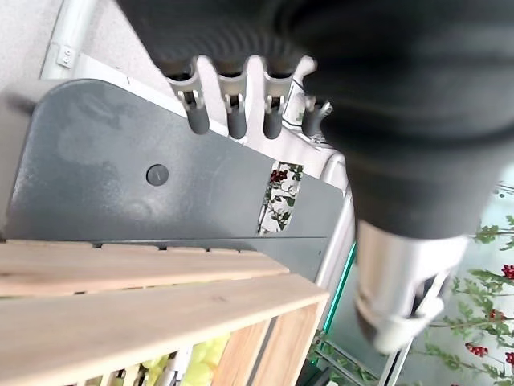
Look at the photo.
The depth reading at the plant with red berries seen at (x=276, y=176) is forty-three centimetres.
